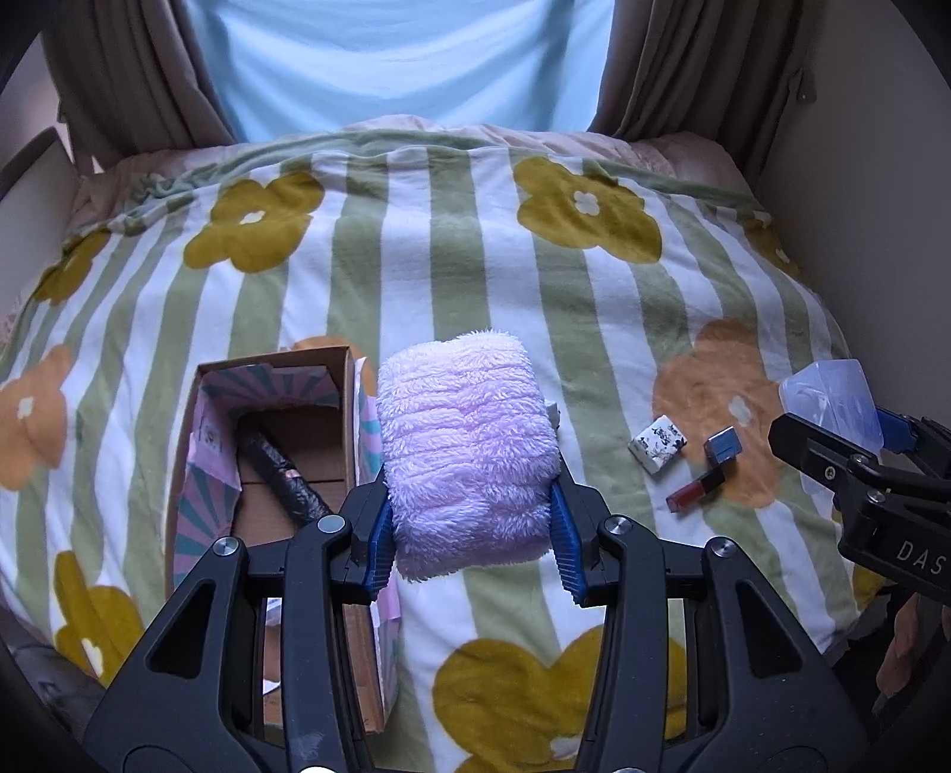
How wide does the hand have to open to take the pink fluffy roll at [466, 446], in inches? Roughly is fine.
2 inches
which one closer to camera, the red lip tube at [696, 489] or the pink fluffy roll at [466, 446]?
the pink fluffy roll
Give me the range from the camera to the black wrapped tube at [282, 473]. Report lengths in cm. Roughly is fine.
31 centimeters
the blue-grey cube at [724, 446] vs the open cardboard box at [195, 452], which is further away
the blue-grey cube
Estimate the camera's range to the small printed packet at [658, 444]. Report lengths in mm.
367 millimeters
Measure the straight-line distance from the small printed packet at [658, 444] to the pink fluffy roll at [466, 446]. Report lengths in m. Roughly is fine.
0.35 meters
